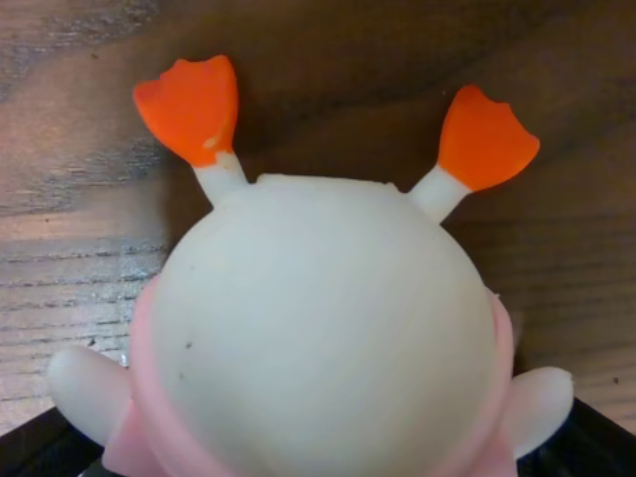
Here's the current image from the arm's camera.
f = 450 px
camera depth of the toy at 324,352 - 5.4 centimetres
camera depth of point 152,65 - 7.8 centimetres
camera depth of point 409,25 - 7.3 centimetres
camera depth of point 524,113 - 7.6 centimetres
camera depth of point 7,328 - 9.8 centimetres
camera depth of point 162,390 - 6.0 centimetres
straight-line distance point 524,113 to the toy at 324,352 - 5.5 centimetres
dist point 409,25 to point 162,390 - 6.7 centimetres
